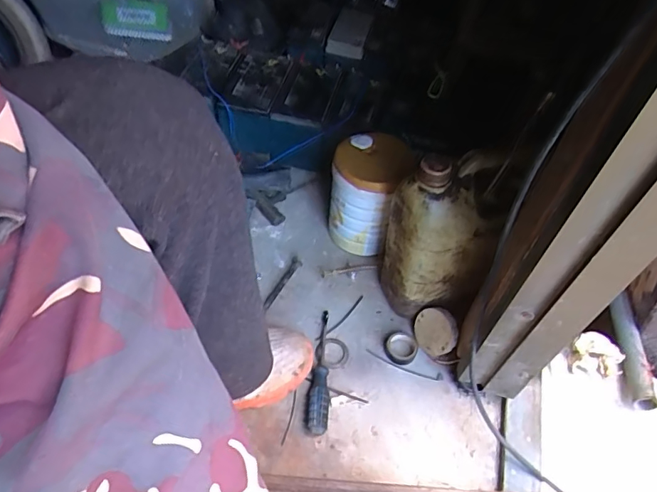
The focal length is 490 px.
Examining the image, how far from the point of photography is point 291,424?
0.67 m

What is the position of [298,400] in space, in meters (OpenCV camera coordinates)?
(-0.042, 0.219, 0.698)

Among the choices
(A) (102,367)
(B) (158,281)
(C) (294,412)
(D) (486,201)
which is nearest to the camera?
(A) (102,367)

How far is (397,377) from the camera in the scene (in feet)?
2.37

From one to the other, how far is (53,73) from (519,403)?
0.67 m

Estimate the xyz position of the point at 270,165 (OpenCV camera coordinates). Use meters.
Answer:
(-0.108, -0.149, 0.910)

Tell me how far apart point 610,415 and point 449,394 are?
0.802 ft

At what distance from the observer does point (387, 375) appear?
2.369ft

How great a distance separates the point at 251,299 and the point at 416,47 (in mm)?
652

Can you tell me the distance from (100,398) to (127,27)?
692mm

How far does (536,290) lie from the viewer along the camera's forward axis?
496mm

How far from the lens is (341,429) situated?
0.67 metres

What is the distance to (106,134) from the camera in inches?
10.49

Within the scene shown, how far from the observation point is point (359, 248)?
843mm

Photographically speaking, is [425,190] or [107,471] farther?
[425,190]

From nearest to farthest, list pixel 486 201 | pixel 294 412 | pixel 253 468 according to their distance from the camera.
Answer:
pixel 253 468 → pixel 486 201 → pixel 294 412

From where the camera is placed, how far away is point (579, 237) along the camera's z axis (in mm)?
421

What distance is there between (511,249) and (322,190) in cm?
48.0

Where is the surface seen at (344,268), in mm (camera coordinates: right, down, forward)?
(27, 37, 806)

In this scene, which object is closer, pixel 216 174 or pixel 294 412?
pixel 216 174

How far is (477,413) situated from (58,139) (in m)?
0.62

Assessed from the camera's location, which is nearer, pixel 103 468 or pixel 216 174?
pixel 103 468

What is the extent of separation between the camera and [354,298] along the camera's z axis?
2.647 ft
